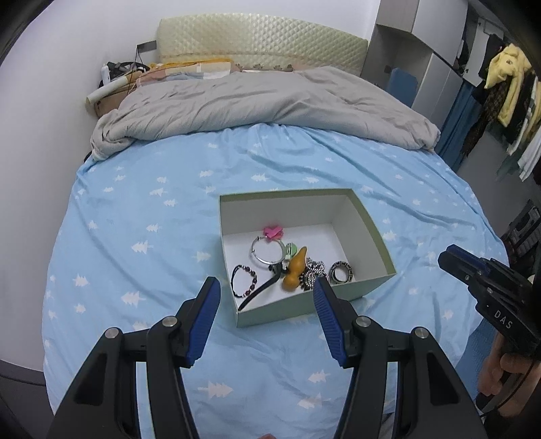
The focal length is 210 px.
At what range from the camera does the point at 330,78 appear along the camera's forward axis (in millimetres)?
977

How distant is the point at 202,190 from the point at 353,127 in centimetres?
62.2

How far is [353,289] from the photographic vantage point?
0.274 meters

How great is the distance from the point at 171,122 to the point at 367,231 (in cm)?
63.3

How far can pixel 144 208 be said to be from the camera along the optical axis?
1.342 ft

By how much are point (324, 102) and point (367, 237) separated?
66.5cm

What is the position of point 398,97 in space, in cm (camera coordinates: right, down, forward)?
(112.6, -110.4, 124.1)

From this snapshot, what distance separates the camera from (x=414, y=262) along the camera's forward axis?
0.405 meters

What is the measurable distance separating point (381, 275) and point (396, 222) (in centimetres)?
25.4

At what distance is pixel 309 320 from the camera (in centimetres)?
31.3

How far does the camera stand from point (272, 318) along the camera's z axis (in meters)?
0.282

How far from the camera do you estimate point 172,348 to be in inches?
2.56

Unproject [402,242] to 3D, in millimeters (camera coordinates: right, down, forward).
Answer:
(338, 39, 436)

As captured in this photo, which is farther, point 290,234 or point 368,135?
point 368,135

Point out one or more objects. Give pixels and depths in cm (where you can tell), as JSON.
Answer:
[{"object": "orange clip", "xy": [296, 272], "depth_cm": 34.8}, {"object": "pink bow clip", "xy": [273, 231], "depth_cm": 39.5}, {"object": "dark beaded bracelet", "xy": [244, 280]}, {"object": "rumpled grey duvet", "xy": [264, 101], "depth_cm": 62.7}, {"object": "patterned ring", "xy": [342, 272]}, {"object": "black strap", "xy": [268, 283], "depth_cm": 28.5}]

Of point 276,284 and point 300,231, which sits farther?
point 300,231

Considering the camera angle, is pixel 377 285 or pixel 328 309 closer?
pixel 328 309

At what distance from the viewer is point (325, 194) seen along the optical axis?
0.360 m
